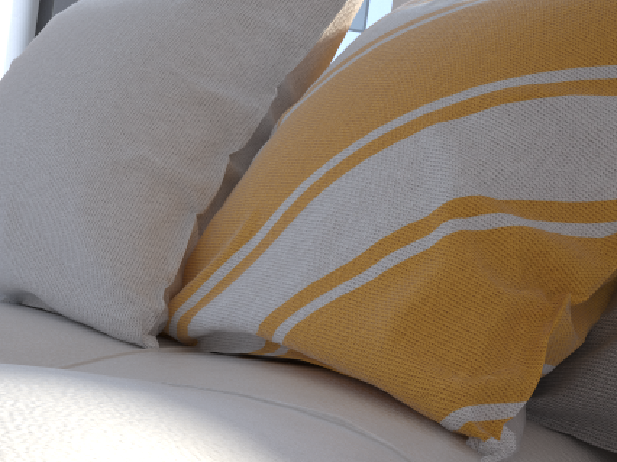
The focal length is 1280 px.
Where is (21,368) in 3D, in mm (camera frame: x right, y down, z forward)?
(-178, 85, 779)

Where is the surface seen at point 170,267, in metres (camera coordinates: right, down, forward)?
(-0.13, 0.03, 1.18)

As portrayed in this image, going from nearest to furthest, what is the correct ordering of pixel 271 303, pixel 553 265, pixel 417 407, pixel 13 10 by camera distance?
pixel 417 407, pixel 553 265, pixel 271 303, pixel 13 10

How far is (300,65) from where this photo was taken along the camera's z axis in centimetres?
132

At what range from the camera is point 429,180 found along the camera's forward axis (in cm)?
98

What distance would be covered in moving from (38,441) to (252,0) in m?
0.80

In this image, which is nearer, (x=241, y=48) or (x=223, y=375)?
(x=223, y=375)

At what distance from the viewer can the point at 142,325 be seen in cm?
114

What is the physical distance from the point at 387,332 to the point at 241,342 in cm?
23

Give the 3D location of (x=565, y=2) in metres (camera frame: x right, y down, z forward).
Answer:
(0.20, -0.18, 1.07)

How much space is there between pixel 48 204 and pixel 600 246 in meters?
0.53

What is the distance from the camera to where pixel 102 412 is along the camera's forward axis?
0.66 meters

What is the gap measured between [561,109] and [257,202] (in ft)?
0.90

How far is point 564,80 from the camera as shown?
39.9 inches

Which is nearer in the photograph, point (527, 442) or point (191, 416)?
point (191, 416)

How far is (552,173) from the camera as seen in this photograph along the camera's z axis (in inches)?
38.7

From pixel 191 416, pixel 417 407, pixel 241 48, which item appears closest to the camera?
pixel 191 416

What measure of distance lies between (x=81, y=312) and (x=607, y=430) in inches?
18.7

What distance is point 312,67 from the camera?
4.37 feet

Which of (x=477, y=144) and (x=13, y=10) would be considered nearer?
(x=477, y=144)

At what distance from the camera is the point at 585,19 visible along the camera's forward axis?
1045mm

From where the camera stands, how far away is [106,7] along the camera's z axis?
4.54 ft

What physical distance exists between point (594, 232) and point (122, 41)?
55 cm
